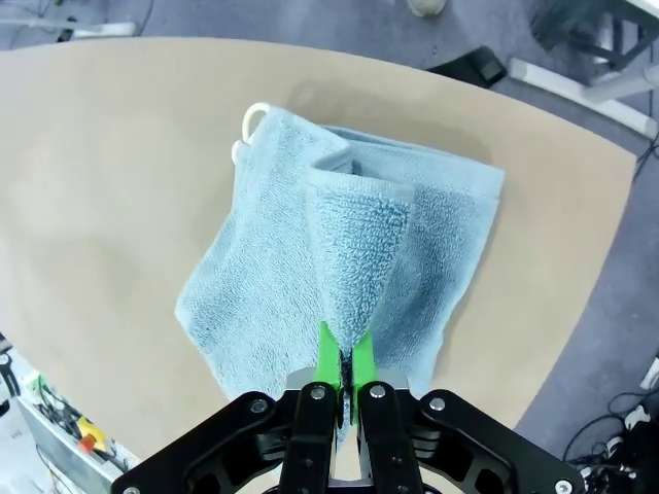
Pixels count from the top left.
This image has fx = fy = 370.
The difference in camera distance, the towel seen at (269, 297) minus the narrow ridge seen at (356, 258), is 3.8 inches.
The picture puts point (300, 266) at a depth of 8.5 inches.
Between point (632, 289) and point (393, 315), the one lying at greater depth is point (632, 289).
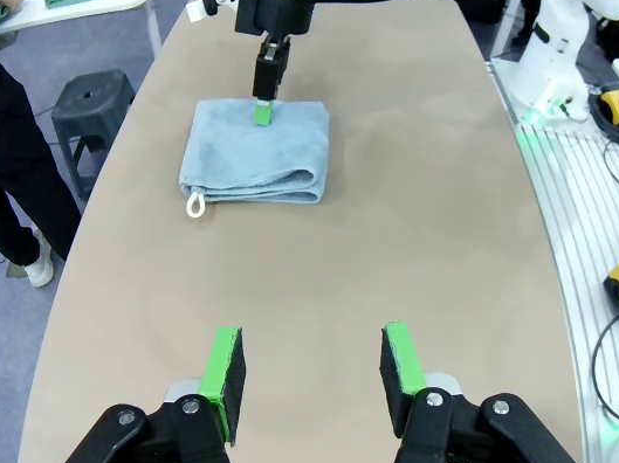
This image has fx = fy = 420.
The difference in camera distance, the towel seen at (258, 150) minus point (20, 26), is -11.4 inches.
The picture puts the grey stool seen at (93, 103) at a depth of 51.9 inches.
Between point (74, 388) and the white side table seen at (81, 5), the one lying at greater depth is the white side table seen at (81, 5).
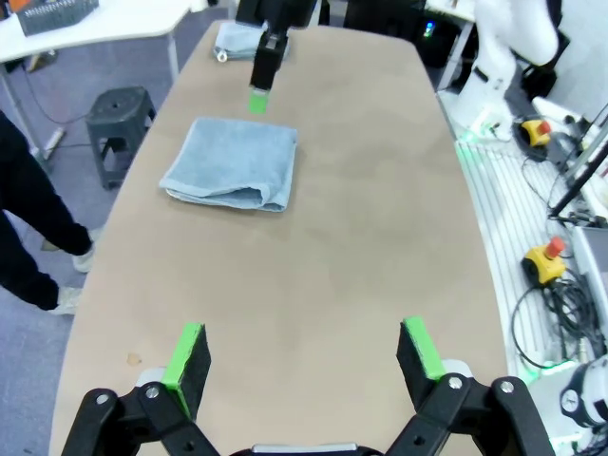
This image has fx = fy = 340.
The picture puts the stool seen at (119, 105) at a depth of 52.5 inches.
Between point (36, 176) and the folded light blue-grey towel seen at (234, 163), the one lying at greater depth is point (36, 176).
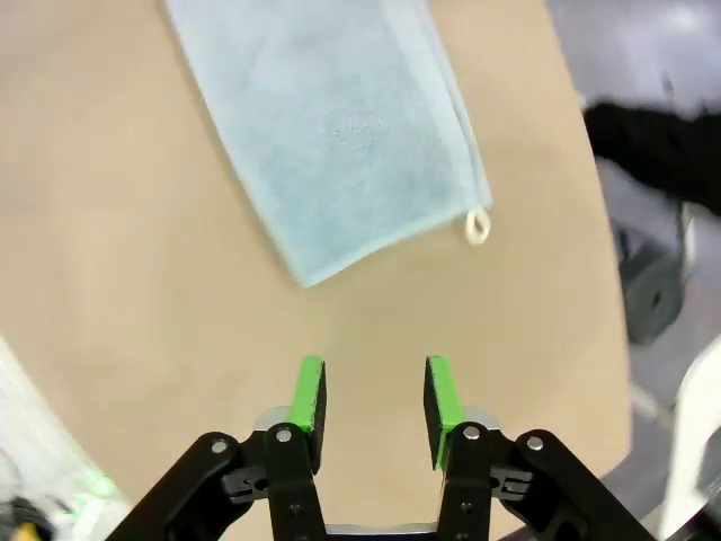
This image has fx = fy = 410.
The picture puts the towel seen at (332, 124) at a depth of 11.3 inches.
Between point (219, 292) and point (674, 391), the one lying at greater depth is point (674, 391).
